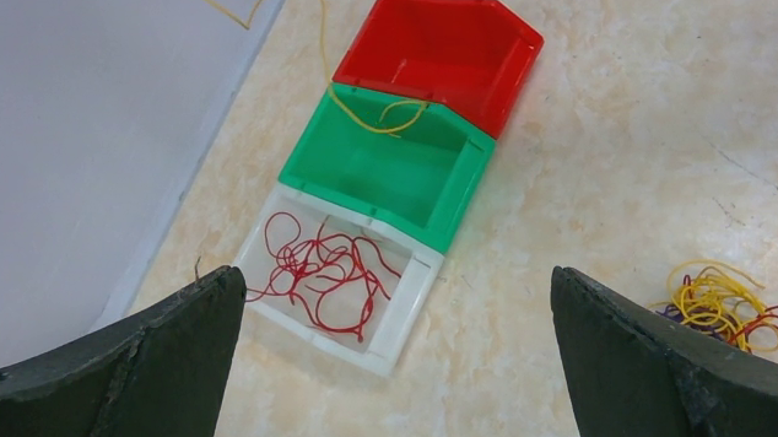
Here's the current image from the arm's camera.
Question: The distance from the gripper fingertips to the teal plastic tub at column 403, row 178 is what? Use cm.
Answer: 42.0 centimetres

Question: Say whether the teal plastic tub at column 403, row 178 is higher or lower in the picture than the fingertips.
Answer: higher

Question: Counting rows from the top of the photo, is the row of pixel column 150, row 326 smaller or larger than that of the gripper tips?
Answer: larger

